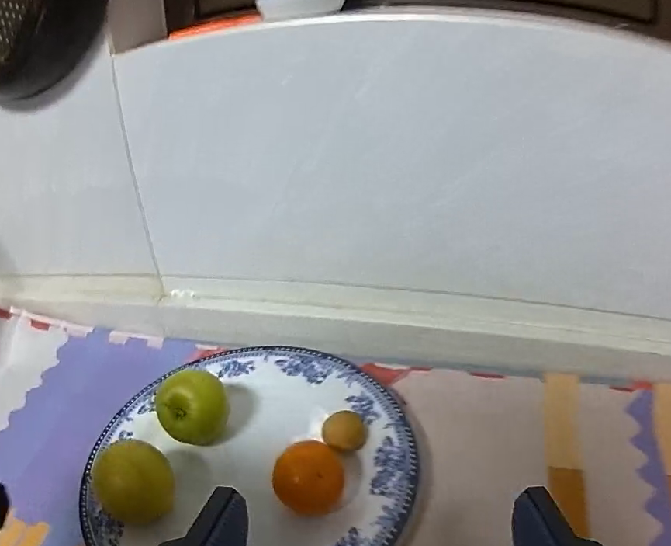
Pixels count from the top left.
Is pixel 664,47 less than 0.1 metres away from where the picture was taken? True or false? False.
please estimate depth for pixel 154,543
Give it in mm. 228 millimetres.
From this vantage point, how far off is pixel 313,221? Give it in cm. 32.6 centimetres.
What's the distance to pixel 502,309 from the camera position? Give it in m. 0.318 metres.
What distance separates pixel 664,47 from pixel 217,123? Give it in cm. 28.4 centimetres.
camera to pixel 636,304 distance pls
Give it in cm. 28.6 centimetres.
